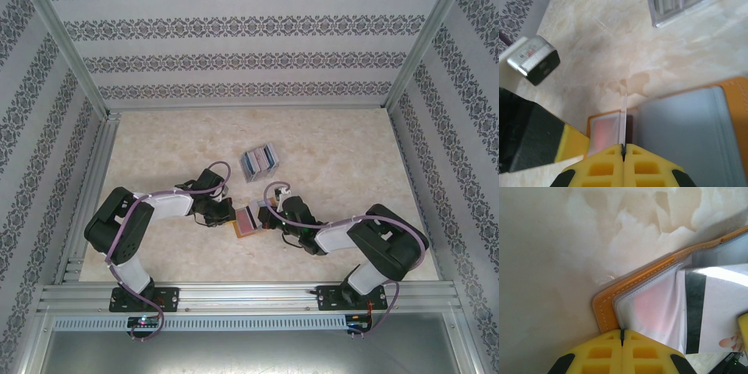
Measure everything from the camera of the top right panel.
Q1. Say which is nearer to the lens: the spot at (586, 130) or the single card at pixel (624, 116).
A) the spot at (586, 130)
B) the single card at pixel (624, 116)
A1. B) the single card at pixel (624, 116)

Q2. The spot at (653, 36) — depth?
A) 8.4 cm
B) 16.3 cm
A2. B) 16.3 cm

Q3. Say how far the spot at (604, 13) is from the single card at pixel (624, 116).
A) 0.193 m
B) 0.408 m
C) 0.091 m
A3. A) 0.193 m

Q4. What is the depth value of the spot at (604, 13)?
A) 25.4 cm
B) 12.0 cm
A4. A) 25.4 cm

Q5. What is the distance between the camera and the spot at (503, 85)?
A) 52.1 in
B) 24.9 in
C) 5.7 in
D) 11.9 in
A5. C) 5.7 in

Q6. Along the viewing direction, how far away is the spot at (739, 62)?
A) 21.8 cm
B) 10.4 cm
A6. B) 10.4 cm

